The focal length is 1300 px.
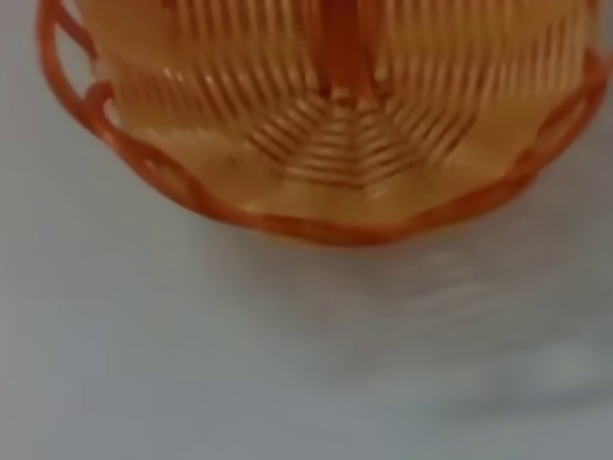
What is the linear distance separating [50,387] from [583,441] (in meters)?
0.11

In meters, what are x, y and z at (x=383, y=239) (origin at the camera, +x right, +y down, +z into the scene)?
(0.015, 0.002, 0.244)

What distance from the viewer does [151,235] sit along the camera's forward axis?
11.15 inches

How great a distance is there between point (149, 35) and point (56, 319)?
63 millimetres

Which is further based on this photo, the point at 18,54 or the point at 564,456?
the point at 18,54

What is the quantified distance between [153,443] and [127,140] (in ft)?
0.21

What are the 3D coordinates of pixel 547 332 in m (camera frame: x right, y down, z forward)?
(0.050, 0.021, 0.270)

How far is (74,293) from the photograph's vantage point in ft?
0.92

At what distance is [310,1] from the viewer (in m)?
0.29

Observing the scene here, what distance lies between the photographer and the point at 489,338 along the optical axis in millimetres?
270

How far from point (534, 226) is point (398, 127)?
0.04 m

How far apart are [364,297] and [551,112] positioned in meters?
0.06

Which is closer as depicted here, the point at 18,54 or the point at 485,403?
the point at 485,403

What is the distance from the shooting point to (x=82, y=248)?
11.14 inches

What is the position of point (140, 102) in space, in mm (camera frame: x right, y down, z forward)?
(-33, -26, 264)

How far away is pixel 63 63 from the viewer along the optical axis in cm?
30.2

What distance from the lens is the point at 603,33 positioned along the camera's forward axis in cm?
29.7

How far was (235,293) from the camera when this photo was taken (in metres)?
0.28

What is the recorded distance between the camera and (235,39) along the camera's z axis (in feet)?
0.95

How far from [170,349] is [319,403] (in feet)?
0.11
